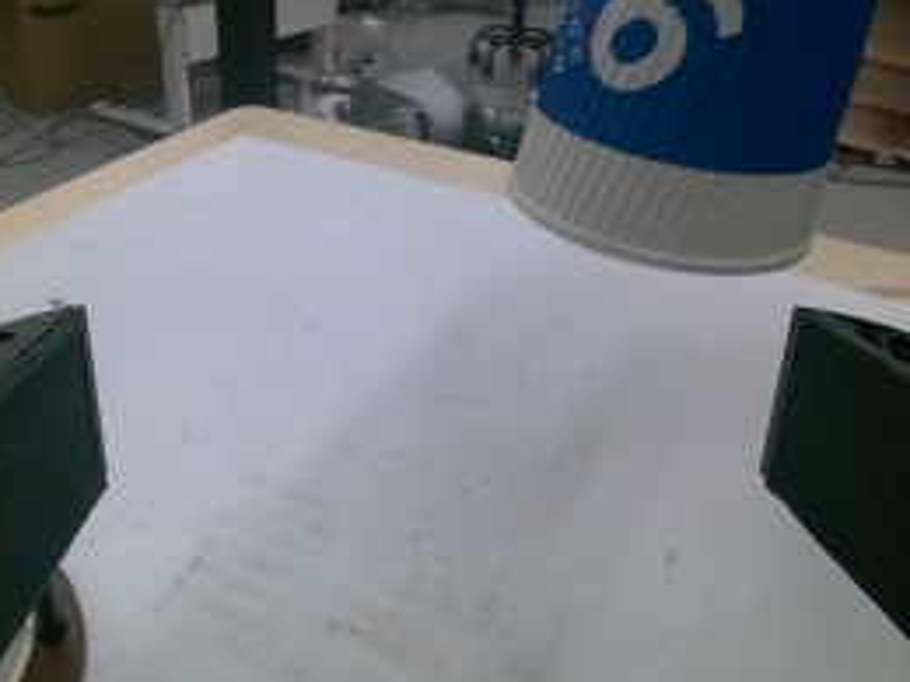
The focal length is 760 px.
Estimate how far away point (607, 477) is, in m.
0.312
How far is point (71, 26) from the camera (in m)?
2.408
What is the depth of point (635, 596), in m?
0.264
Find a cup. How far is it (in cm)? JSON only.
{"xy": [701, 68], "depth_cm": 15.4}
